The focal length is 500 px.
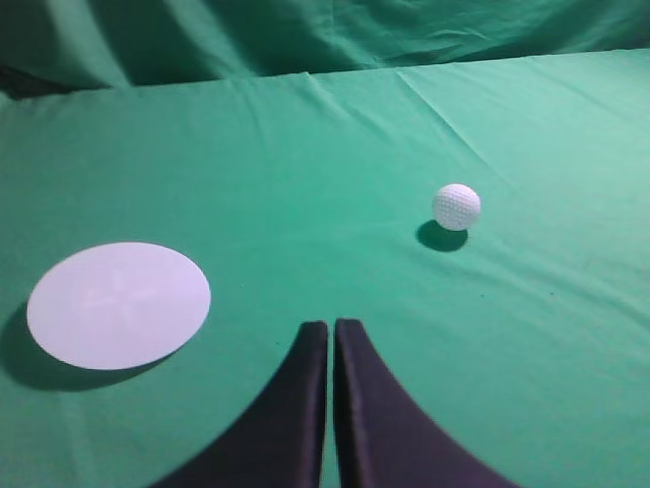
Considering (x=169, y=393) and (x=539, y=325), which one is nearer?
(x=169, y=393)

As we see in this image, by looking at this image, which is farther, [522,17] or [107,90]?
[522,17]

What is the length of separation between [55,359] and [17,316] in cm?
5.0

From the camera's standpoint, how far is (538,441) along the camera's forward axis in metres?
0.270

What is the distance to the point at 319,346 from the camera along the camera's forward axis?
3.97 inches

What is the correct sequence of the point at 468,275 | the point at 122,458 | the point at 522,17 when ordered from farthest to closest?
the point at 522,17 > the point at 468,275 > the point at 122,458

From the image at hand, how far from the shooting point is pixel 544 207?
1.453 ft

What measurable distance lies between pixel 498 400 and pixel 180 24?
51.7 cm

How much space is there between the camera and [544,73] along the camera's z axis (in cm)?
65.5

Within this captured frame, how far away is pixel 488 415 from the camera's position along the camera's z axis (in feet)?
0.926

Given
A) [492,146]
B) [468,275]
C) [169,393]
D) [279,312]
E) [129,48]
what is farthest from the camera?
[129,48]

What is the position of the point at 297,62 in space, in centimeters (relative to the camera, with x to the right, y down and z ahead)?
(-3.9, -21.2, 64.2)

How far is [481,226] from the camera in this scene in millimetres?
421

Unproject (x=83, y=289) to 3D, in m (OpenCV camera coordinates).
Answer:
(-0.164, 0.041, 0.338)

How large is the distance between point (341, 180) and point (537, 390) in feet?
0.811

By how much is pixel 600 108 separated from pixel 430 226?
0.320 m

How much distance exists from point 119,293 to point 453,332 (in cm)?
22.5

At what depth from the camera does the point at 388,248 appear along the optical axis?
1.297ft

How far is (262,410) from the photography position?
79mm

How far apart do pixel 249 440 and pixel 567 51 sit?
81.2 centimetres

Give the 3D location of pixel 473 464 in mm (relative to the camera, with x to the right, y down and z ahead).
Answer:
(19, 31, 66)

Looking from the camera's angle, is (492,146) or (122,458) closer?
(122,458)

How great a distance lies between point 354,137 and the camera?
525mm
